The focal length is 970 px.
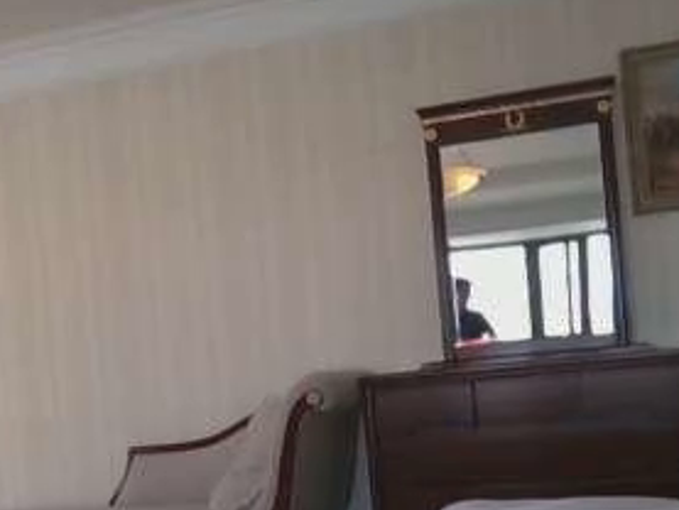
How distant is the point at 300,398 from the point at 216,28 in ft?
5.78

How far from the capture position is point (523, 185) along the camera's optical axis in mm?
3705

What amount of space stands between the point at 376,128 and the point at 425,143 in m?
0.21

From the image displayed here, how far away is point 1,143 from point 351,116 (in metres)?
1.63

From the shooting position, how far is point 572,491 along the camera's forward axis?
312.7cm

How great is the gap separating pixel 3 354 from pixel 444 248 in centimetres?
206.3

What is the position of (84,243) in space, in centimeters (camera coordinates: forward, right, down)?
(426.2, -111.8, -4.0)

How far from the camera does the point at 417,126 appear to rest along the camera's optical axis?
3.88 metres

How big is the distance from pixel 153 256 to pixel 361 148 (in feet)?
3.30

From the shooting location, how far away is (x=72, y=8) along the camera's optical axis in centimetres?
408.8

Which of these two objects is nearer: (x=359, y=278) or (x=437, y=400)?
(x=437, y=400)

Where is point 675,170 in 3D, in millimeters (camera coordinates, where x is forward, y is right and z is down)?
(3580, 1213, -296)

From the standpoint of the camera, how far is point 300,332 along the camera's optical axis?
155.41 inches

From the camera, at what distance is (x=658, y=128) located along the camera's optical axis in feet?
11.84

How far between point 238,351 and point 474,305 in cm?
100.2

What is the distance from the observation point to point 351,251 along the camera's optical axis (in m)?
3.92

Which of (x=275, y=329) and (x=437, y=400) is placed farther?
(x=275, y=329)

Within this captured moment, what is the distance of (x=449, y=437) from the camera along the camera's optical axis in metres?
3.27

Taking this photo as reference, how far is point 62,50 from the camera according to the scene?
14.317 feet

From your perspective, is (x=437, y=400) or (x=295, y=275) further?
(x=295, y=275)

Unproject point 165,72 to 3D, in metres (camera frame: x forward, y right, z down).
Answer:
(4.211, -0.738, -0.757)
